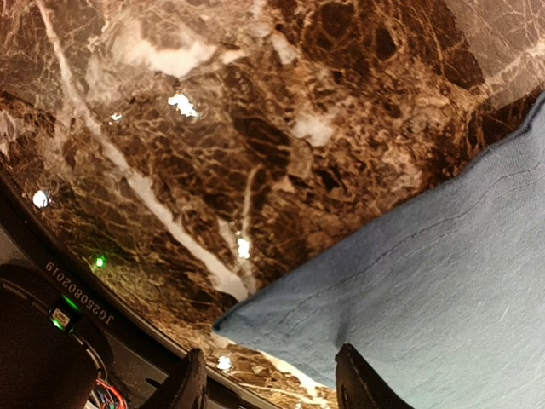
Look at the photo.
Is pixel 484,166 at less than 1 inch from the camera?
No
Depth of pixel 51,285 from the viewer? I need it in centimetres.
Estimated at 8.5 centimetres.
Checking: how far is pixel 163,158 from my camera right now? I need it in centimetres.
Around 7.1 centimetres.
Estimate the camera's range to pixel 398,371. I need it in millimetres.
It's 111 millimetres away.
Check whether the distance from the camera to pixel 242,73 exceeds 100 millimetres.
No
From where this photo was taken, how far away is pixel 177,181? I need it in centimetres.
Pixel 177,181 sits about 7.4 centimetres away.
